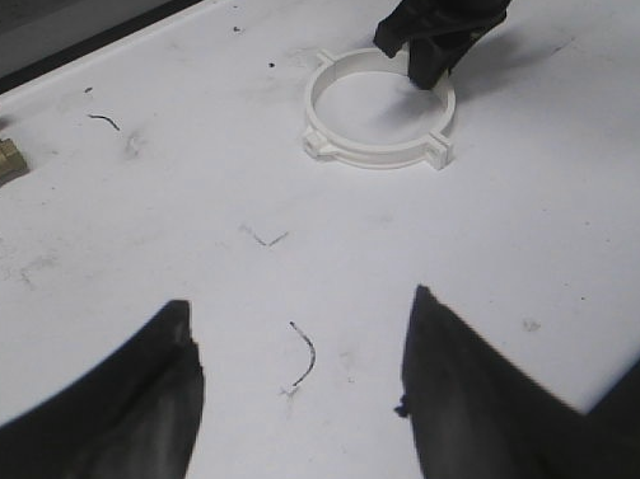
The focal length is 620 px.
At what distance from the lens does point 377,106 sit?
1.679ft

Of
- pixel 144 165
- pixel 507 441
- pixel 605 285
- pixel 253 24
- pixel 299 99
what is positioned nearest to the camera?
pixel 507 441

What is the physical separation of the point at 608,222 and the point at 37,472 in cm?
43.7

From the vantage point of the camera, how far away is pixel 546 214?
0.443 m

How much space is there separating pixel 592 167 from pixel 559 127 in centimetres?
4.5

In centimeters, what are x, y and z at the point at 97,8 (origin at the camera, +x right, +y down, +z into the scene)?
(-19.8, -20.5, 54.2)

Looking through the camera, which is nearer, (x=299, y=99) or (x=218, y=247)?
(x=218, y=247)

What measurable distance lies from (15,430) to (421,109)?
46.7 cm

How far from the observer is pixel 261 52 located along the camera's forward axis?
0.556m

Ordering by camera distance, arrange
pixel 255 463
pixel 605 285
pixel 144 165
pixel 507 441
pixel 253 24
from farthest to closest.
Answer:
pixel 253 24
pixel 144 165
pixel 605 285
pixel 255 463
pixel 507 441

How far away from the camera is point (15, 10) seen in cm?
48.7

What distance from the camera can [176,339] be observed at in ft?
0.341

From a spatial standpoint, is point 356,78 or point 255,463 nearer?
point 255,463

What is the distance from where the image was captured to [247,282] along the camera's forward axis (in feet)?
1.363

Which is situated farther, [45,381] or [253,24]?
[253,24]

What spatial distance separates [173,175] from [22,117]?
150 mm

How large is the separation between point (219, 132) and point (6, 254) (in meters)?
0.179

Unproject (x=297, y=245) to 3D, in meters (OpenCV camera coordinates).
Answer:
(-0.016, 0.004, 0.432)

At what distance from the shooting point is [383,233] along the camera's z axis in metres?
0.437

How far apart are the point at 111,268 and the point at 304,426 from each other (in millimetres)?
171

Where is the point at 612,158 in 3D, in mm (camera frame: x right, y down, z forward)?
(219, -61, 472)

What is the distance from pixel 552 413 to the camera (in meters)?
0.081

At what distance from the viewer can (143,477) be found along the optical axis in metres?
0.087
